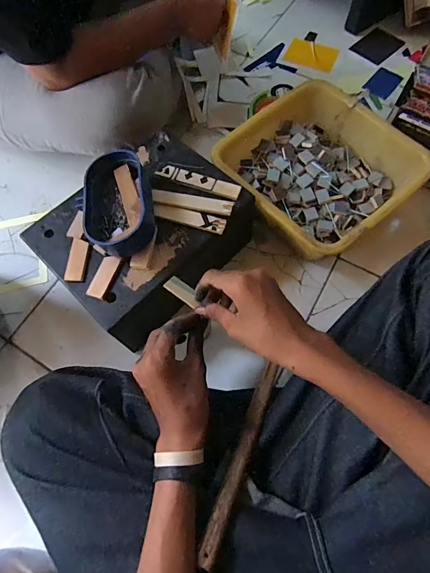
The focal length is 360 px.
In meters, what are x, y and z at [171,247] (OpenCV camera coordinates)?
(-0.059, -0.056, 0.494)

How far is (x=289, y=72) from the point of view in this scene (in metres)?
0.787

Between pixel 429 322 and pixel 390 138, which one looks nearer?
pixel 429 322

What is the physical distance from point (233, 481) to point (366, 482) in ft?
0.444

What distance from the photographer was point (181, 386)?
395 mm

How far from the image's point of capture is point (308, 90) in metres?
0.610

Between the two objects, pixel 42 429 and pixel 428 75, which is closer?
pixel 42 429

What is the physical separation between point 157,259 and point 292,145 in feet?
1.074

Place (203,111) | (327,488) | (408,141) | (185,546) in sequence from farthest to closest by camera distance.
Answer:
(203,111)
(408,141)
(327,488)
(185,546)

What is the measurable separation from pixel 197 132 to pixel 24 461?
2.058 ft

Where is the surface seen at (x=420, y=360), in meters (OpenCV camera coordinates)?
(0.210, 0.073, 0.372)

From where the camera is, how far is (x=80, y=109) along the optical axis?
0.558 metres

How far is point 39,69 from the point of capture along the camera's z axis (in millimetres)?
530

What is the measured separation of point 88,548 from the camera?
39.0cm

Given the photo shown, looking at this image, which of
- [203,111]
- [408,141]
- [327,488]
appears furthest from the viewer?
[203,111]

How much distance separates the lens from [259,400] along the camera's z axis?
1.547ft

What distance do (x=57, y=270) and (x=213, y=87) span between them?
0.566 meters

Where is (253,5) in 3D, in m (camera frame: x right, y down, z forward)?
(0.100, -0.738, 0.873)

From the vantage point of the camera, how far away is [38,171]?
2.300 ft

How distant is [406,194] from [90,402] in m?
0.506

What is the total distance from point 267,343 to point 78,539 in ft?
0.895

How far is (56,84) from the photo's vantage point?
54.4 centimetres

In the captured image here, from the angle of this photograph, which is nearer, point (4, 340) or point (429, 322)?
point (429, 322)
